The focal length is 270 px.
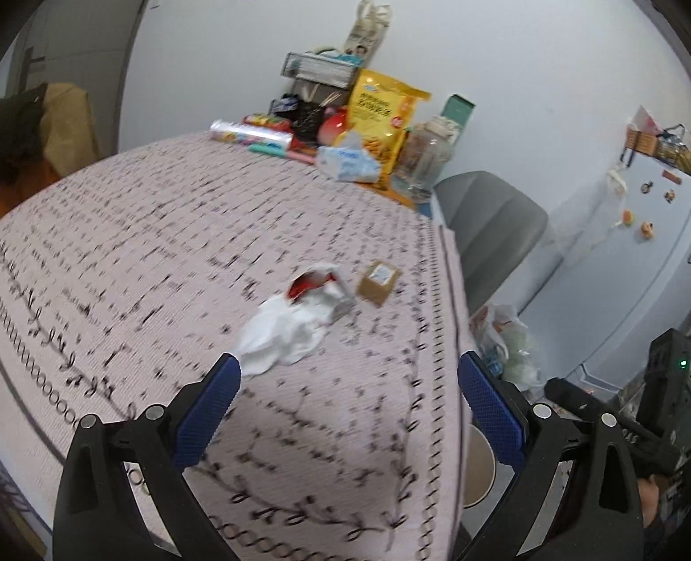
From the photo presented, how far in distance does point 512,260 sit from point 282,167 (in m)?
0.632

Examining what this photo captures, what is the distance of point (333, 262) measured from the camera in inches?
13.06

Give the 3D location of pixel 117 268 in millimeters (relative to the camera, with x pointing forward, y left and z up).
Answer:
(198, 221, 11)

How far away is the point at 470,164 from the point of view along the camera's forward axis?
907 mm

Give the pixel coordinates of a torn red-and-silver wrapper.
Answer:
(319, 289)

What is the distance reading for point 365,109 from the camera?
2.099 ft

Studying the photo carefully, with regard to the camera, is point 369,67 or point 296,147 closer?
point 296,147

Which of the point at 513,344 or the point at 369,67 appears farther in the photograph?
the point at 513,344

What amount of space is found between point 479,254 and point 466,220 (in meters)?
0.150

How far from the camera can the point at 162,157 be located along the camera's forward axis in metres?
0.394

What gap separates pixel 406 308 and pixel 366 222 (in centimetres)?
19.4

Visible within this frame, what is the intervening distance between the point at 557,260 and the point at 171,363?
1.404 m

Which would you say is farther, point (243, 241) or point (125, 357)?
point (243, 241)

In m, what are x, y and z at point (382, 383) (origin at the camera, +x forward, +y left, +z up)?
(0.223, -0.032, -0.089)

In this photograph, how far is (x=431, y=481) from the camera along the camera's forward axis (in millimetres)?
162

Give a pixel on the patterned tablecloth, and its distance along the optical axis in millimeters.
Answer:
(125, 261), 209 millimeters

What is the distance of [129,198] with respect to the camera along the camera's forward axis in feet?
0.913

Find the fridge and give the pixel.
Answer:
(650, 269)

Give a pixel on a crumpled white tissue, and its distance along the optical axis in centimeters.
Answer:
(281, 333), 19.0 centimeters

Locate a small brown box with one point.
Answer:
(377, 283)

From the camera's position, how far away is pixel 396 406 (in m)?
0.208

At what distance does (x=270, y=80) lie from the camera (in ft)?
2.877
